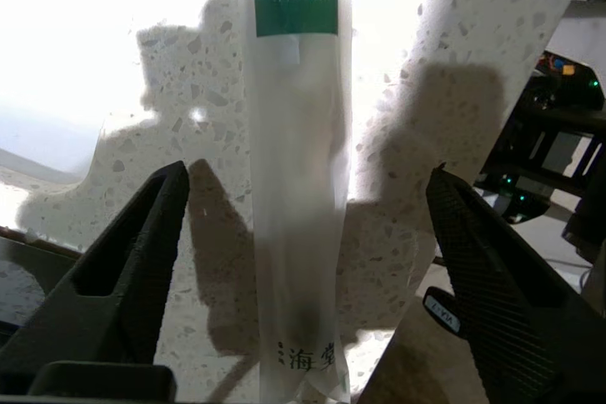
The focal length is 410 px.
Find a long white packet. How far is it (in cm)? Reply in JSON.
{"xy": [295, 4], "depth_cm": 10.9}
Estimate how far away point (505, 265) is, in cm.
9.0
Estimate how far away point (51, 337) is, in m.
0.072
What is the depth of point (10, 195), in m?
0.136
